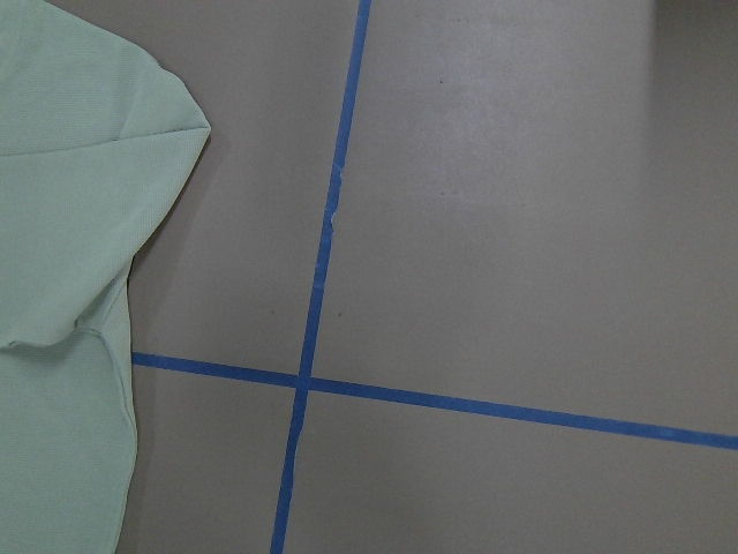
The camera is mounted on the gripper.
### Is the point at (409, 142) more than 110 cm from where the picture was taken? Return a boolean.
false

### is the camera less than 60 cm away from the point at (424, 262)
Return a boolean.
true

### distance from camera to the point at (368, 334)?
43 cm

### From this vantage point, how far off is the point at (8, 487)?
42 cm

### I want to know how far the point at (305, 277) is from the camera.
43 cm

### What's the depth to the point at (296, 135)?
45 cm

